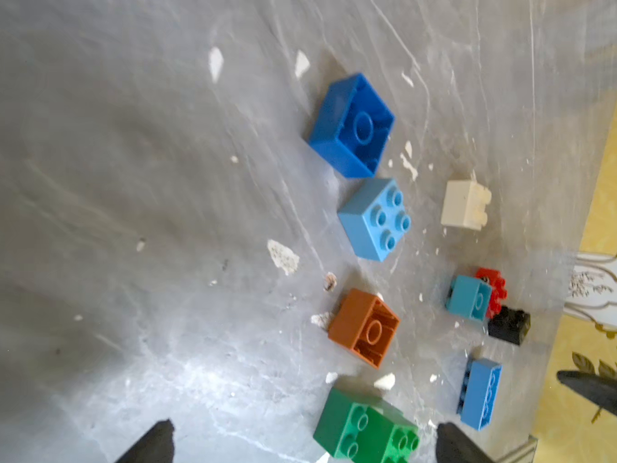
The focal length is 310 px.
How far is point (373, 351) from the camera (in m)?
0.18
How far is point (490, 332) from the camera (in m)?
0.35
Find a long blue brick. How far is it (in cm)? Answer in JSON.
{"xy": [481, 399], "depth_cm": 31.2}
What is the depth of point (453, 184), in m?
0.24
